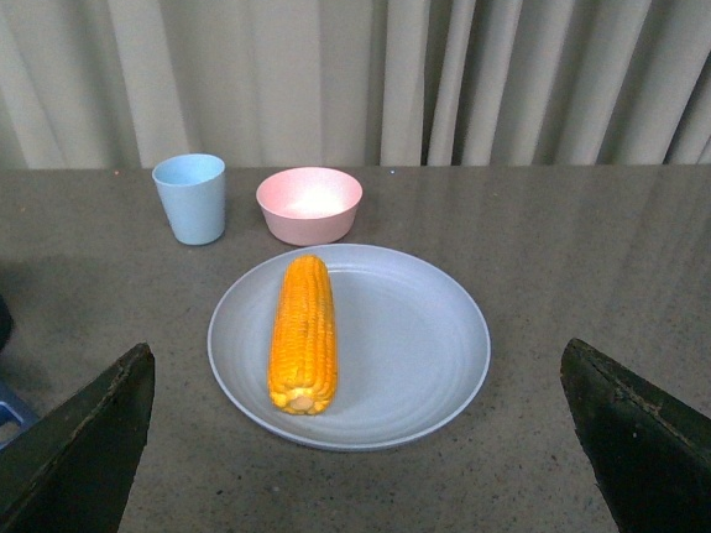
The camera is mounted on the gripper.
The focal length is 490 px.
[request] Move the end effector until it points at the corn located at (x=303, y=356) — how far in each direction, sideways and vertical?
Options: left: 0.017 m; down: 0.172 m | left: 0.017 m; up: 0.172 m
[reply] left: 0.017 m; down: 0.172 m
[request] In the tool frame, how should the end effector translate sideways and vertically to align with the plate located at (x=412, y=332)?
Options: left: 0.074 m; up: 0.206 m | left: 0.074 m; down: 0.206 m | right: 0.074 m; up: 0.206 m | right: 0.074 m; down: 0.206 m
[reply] right: 0.074 m; down: 0.206 m
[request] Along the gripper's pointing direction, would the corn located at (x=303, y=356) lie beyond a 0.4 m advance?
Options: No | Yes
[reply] No
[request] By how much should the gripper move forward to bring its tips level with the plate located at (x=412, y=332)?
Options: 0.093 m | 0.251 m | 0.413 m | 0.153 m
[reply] 0.251 m
